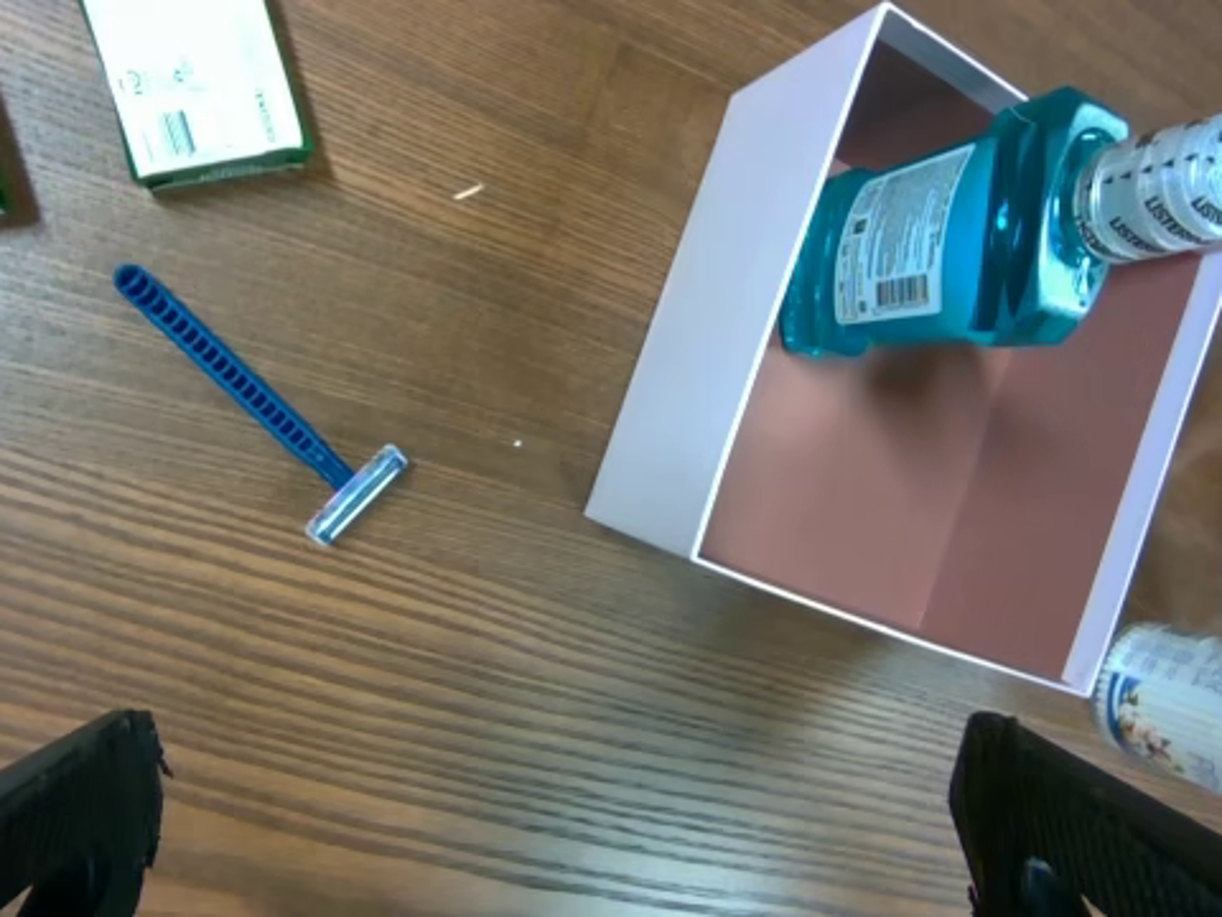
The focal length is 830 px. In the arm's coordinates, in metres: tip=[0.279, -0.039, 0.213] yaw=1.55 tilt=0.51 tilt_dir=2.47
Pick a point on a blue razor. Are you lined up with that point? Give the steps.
Blue razor: at (360, 485)
Going straight down, the gripper lands at: (363, 513)
Gap right in the image ≈ -0.002 m
Gap up in the image ≈ 0.012 m
Image right, in the arm's axes = (cos(yaw), sin(yaw)) = (cos(1.55), sin(1.55)) = (0.021, 1.000)
Image up, in the arm's axes = (-sin(yaw), cos(yaw)) = (-1.000, 0.021)
Move = gap right * image right + gap up * image up = -0.002 * (0.021, 1.000) + 0.012 * (-1.000, 0.021) = (-0.012, -0.002) m
New position = tip + move = (0.279, -0.039) + (-0.012, -0.002) = (0.267, -0.041) m
Length of the move = sqrt((-0.012)^2 + (-0.002)^2) = 0.012 m
Lined up (within 0.02 m)? 0.012 < 0.02, so yes
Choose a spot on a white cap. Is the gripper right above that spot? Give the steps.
White cap: at (1179, 187)
Going straight down, the gripper lands at: (363, 513)
Gap right in the image ≈ 0.184 m
Gap up in the image ≈ 0.098 m
Image right, in the arm's axes = (cos(yaw), sin(yaw)) = (cos(1.55), sin(1.55)) = (0.021, 1.000)
Image up, in the arm's axes = (-sin(yaw), cos(yaw)) = (-1.000, 0.021)
Move = gap right * image right + gap up * image up = 0.184 * (0.021, 1.000) + 0.098 * (-1.000, 0.021) = (-0.094, 0.186) m
New position = tip + move = (0.279, -0.039) + (-0.094, 0.186) = (0.185, 0.147) m
Length of the move = sqrt((-0.094)^2 + 0.186^2) = 0.208 m
Lined up (within 0.02 m)? 0.208 >= 0.02, so no
